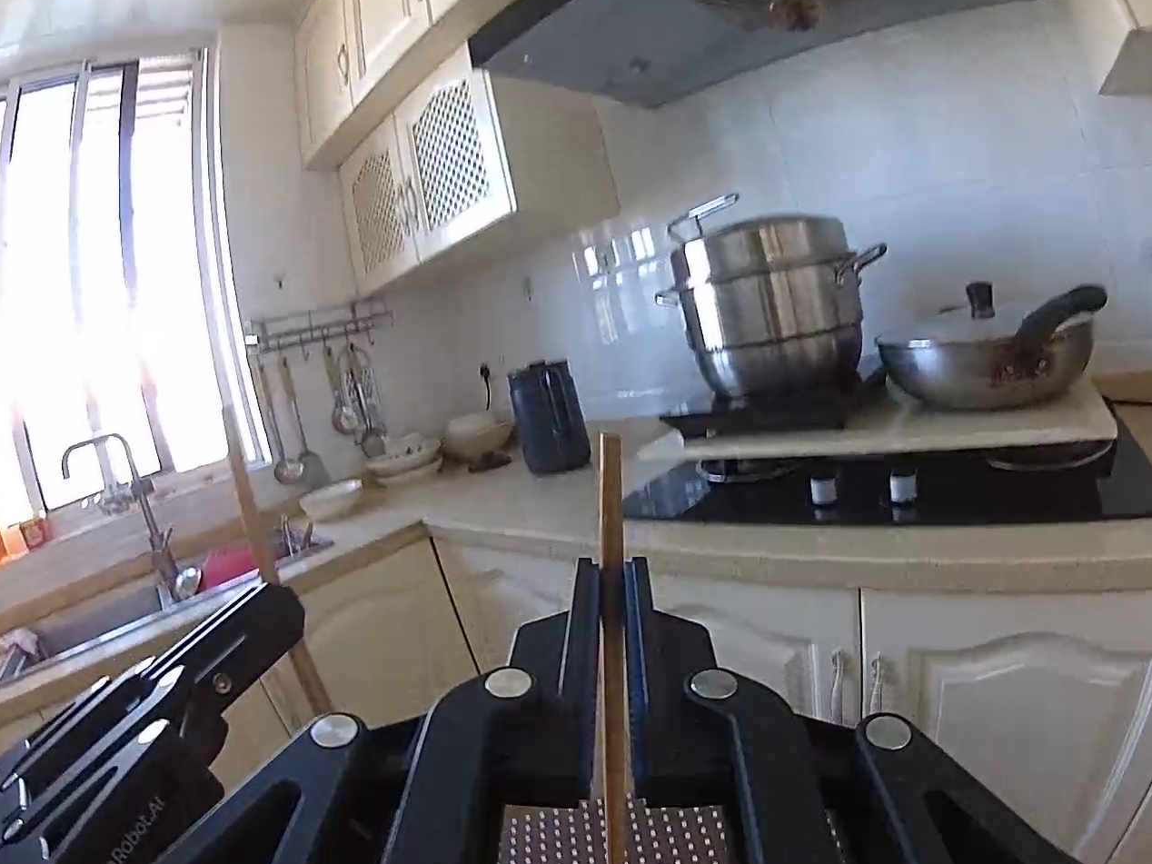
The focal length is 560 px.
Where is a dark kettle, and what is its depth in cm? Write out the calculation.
Pixel: (544, 396)
Edges: (516, 424), (581, 410)
Apparent size = sqrt((581 - 516)**2 + (424 - 410)**2) = 66 px
Real size ~ 14.0 cm
Depth = focal length * real size / apparent size = 560 * 14.0 / 66 = 118.8 cm
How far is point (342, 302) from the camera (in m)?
1.476
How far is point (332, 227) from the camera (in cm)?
145.0
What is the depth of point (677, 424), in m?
0.808
